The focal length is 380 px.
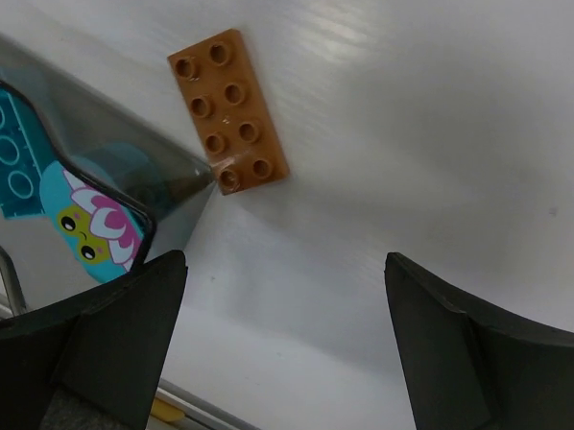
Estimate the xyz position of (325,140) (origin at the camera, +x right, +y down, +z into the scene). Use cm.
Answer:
(1.7, -3.2, 16.2)

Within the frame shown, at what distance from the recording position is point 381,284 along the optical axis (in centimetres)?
18.1

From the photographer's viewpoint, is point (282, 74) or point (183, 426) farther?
point (183, 426)

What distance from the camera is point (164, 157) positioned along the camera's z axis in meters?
0.179

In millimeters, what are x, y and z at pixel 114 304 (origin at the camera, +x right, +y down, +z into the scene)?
(-42, 22, 94)

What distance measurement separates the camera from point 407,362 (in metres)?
0.117

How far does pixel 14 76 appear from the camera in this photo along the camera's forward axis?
0.554ft

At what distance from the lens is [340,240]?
17.8 centimetres

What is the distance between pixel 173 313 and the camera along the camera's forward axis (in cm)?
13.6

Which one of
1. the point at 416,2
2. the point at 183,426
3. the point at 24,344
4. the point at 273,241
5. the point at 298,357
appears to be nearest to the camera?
the point at 24,344

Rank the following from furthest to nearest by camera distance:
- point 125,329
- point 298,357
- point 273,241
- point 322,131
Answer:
point 298,357, point 273,241, point 322,131, point 125,329

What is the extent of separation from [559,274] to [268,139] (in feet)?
0.460

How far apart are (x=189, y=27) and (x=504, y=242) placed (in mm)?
164

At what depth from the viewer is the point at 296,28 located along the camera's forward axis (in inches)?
5.87

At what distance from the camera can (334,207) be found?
6.79 inches

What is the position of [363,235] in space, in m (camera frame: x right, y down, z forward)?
(0.035, 0.010, 0.174)

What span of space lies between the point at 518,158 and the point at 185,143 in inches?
5.68

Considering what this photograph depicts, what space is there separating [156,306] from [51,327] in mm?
48

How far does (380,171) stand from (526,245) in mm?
71

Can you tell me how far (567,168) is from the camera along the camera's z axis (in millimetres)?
145

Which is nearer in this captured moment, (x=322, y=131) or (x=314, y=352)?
(x=322, y=131)

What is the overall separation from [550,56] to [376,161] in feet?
0.241

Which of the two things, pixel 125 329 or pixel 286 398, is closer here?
pixel 125 329
